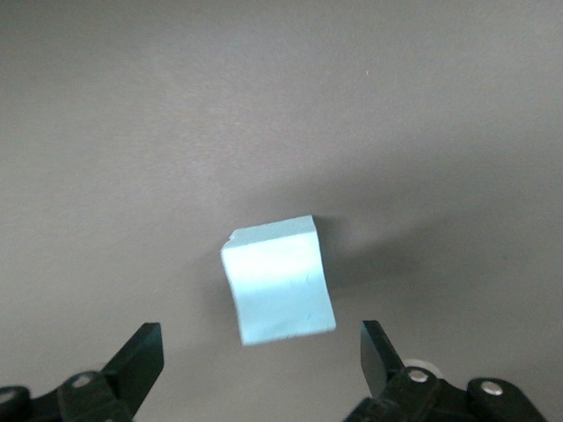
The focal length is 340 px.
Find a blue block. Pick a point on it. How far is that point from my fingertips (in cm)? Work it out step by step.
Where the fingertips would meet: at (262, 343), depth ≈ 16.4 cm
Blue block: at (273, 264), depth ≈ 19.7 cm
Ahead = object depth - fingertip depth = 19.7 - 16.4 = 3.3 cm
Right of the fingertips ≈ 0.4 cm
Down from the fingertips ≈ -3.4 cm
Total distance = sqrt(ahead^2 + right^2 + down^2) = sqrt(3.3^2 + 0.4^2 + (-3.4)^2) = 4.8 cm
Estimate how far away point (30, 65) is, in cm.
23.4
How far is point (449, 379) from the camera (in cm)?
26.5
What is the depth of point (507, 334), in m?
0.258
